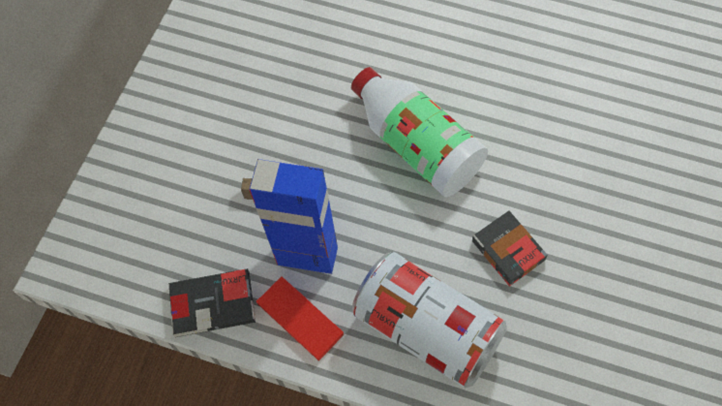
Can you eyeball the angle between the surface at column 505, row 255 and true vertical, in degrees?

90°

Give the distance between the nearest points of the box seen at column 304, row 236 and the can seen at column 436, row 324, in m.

0.042 meters

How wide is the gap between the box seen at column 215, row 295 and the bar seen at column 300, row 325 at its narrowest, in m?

0.003 meters

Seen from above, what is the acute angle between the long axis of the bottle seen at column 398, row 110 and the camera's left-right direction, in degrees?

47°

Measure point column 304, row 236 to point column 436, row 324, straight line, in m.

0.132 meters

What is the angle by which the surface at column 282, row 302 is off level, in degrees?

0°

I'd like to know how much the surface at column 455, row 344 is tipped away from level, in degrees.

26°

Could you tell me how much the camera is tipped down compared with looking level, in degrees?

65°

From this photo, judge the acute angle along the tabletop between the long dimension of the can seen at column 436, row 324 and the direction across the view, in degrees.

35°

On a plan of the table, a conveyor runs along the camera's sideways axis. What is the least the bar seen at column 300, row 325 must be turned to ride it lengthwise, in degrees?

43°

